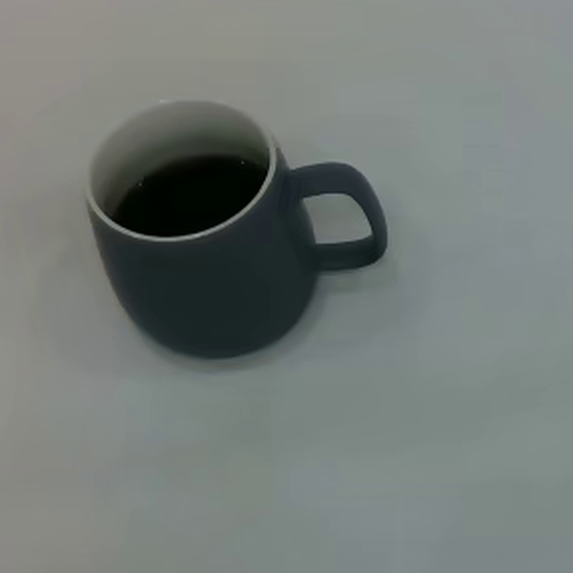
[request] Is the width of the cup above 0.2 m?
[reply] No
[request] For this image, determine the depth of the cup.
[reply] 0.511 m
